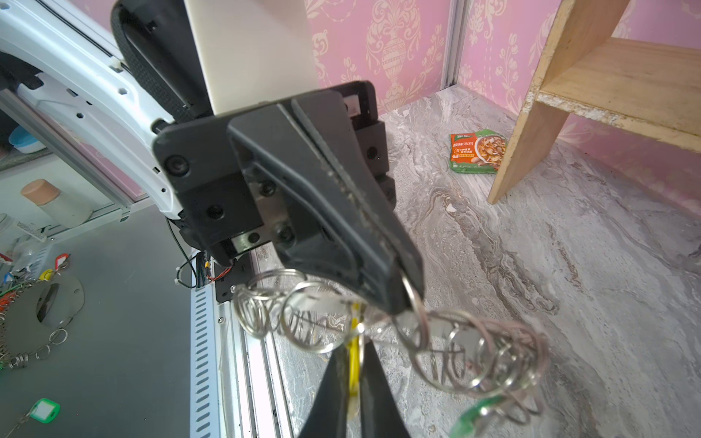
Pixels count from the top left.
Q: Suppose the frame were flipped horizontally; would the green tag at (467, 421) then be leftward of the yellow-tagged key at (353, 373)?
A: yes
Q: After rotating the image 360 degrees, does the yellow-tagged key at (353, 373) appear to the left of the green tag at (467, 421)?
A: yes
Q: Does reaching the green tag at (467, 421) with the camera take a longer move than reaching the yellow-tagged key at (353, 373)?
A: yes
